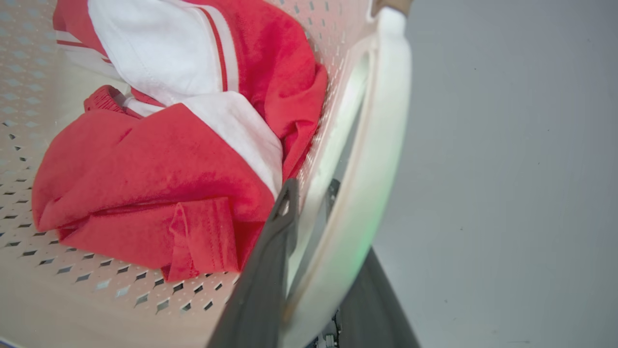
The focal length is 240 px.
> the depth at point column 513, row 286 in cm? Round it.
29
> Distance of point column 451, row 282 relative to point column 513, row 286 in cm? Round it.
8
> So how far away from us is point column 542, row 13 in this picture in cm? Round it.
36
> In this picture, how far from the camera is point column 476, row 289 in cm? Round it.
30
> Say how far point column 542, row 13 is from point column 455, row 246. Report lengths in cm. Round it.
40
